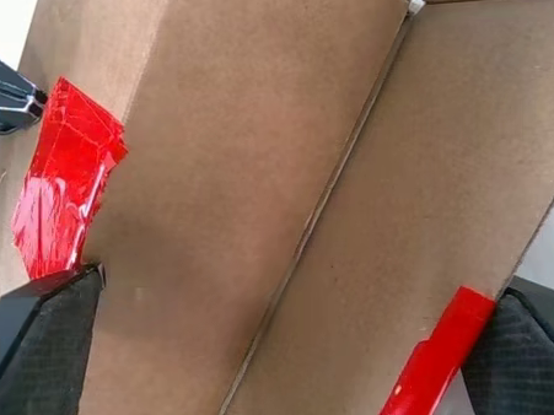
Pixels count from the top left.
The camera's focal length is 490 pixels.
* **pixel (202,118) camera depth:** 99 mm
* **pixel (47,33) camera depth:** 138 mm
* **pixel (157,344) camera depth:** 116 mm
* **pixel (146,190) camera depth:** 99 mm
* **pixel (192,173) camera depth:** 101 mm
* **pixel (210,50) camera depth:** 93 mm
